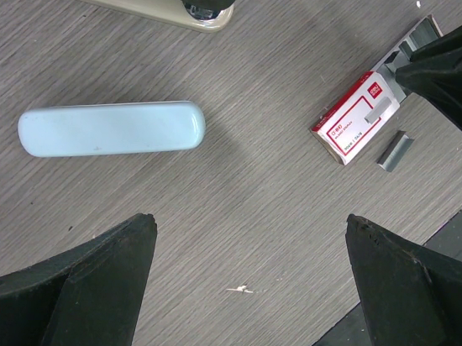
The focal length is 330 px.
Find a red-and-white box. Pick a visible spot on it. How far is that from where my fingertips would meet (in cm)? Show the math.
Where the fingertips would meet: pixel (249, 221), depth ≈ 14.9 cm
Red-and-white box: pixel (359, 115), depth ≈ 26.3 cm
Forward = object depth − fingertip depth = 26.3 − 14.9 = 11.4 cm
Right of the fingertips ≈ 8.6 cm
Down from the fingertips ≈ -7.0 cm
Total distance = √(forward² + right² + down²) = √(11.4² + 8.6² + (-7.0)²) = 15.9 cm
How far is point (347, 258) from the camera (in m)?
0.306
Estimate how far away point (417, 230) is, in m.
0.320
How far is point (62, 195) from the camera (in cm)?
23.0
